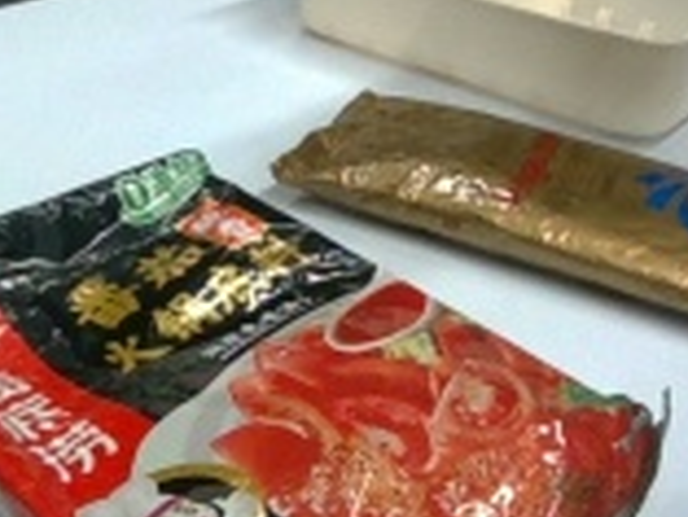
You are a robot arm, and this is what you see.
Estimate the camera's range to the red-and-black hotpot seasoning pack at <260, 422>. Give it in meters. 0.229m
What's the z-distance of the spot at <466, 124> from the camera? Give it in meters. 0.409m
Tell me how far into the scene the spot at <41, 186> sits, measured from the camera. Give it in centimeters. 37.6cm
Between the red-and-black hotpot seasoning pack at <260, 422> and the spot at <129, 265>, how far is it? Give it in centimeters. 9.9cm
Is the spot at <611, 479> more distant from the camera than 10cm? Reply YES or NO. YES
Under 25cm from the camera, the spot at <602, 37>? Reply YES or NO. NO
